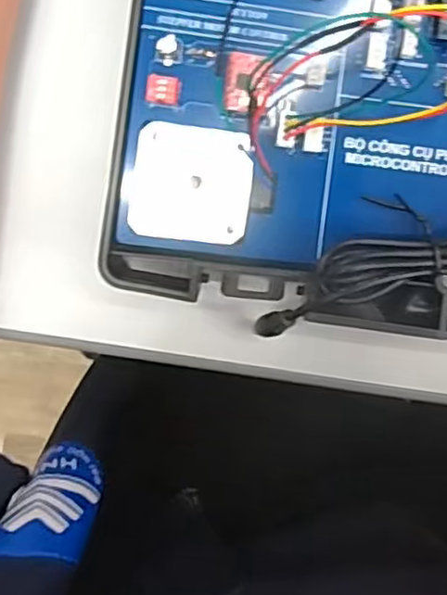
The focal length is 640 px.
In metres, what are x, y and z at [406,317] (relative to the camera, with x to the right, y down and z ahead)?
(0.073, 0.008, 0.252)

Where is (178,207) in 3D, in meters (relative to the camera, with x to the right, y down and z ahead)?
(-0.016, -0.034, 0.240)

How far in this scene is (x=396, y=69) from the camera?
225mm

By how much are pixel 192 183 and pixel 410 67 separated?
0.093 meters

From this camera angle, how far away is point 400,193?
0.234 metres

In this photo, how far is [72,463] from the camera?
0.945ft

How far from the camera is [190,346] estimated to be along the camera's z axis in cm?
29.3

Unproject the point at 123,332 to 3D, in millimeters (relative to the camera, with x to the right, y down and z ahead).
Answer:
(-41, 13, 292)

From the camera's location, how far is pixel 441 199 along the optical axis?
234 millimetres

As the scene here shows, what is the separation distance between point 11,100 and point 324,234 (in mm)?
140

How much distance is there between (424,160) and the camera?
23.1cm

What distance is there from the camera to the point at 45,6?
0.265 metres

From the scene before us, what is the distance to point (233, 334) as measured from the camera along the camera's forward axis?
0.291 m

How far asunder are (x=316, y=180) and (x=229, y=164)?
0.033 meters

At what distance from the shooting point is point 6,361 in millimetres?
977

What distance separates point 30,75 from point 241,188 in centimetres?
10.7
